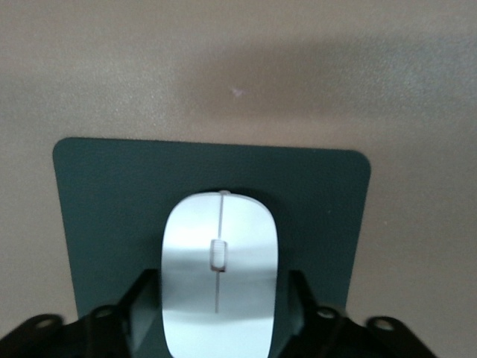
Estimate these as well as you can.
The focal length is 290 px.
How much should the hand move up or down, in its own frame, to line up with the mouse near (220, 261)? 0.026 m up
